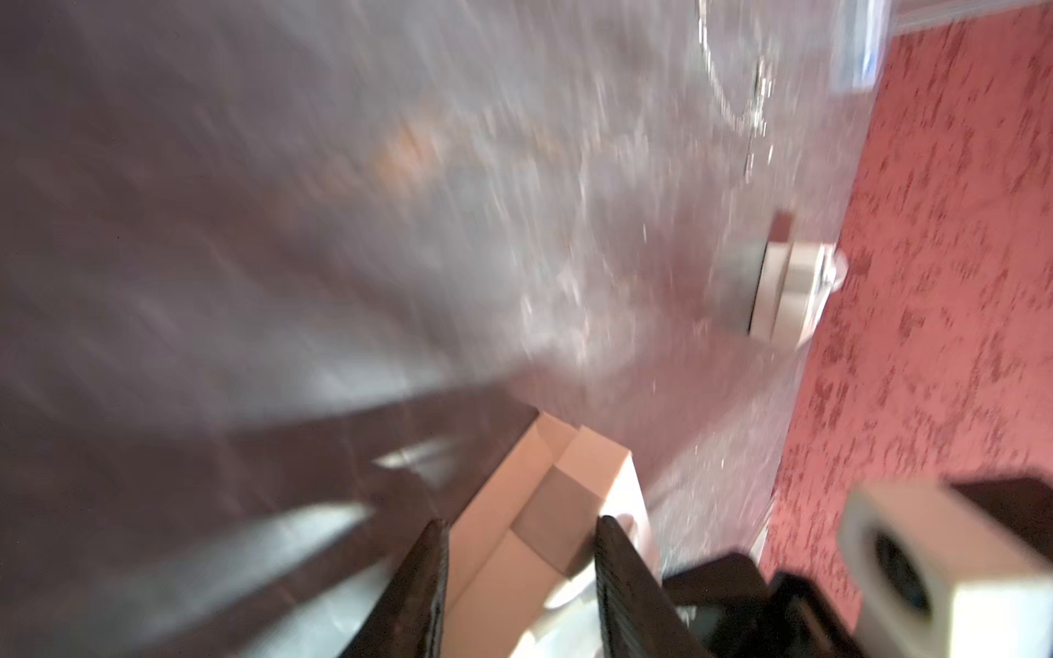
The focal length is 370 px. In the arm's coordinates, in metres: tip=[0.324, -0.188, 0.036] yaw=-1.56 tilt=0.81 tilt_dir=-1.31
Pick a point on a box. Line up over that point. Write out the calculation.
Box: at (565, 478)
Going straight down, the gripper lands at: (462, 486)
Offset right in the image ≈ 0.021 m
Offset up in the image ≈ 0.004 m
Image right, in the arm's axes = (cos(yaw), sin(yaw)) = (cos(-1.56), sin(-1.56)) = (0.011, -1.000)
Image up, in the arm's axes = (-sin(yaw), cos(yaw)) = (1.000, 0.011)
Move = offset right · image right + offset up · image up = 0.021 · (0.011, -1.000) + 0.004 · (1.000, 0.011) = (0.004, -0.021) m
Goal = tip + move = (0.324, -0.188) + (0.004, -0.021) = (0.328, -0.209) m
Length of the move = √(0.004² + (-0.021)²) = 0.021 m
Lined up before moving (within 0.02 m)? 0.021 ≥ 0.02, so no
